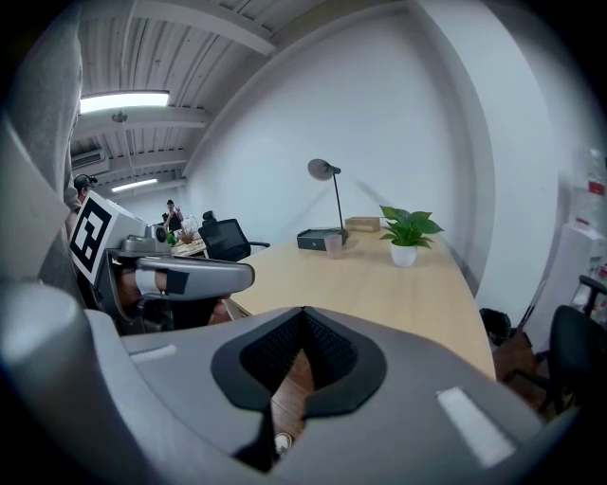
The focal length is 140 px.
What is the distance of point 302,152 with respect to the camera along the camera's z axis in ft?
3.761

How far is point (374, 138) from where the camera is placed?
2.610 feet

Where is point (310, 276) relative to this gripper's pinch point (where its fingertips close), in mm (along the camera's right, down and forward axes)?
(31, 78, 395)

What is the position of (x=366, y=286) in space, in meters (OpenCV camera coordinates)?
(0.182, 0.137, 0.385)

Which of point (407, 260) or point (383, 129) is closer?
point (407, 260)

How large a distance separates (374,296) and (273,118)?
5.551ft

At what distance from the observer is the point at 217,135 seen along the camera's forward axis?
1851 millimetres

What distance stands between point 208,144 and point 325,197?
8.725ft

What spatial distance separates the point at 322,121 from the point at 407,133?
2.092 feet

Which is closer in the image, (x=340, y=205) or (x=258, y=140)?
(x=340, y=205)

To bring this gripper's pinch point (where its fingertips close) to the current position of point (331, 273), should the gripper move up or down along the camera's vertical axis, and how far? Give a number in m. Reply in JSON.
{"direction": "down", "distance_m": 0.067}

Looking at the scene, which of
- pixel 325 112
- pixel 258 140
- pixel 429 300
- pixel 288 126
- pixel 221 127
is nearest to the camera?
pixel 429 300

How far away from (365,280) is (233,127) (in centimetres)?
234.6

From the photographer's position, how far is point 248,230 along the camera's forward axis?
6.642 ft

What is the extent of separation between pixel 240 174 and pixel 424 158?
1990 mm

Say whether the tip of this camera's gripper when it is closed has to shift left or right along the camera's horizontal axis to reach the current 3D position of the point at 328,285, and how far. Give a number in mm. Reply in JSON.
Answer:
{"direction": "right", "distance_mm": 84}

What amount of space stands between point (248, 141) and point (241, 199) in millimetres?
787

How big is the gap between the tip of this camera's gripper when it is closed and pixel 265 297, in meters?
0.357

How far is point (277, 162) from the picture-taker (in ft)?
4.391

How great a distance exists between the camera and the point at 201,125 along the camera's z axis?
5.622 ft

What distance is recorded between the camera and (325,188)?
1135 mm

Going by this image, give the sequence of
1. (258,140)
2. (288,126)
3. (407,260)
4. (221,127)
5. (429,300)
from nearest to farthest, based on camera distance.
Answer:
(429,300) → (407,260) → (288,126) → (258,140) → (221,127)

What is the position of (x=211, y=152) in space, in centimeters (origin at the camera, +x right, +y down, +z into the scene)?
(-166.9, -159.4, 208.8)

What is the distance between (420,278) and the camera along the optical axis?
34.6 centimetres

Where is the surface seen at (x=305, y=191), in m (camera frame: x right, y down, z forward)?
(0.017, -0.435, 1.257)

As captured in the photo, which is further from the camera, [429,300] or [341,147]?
[341,147]

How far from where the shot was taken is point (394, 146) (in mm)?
740
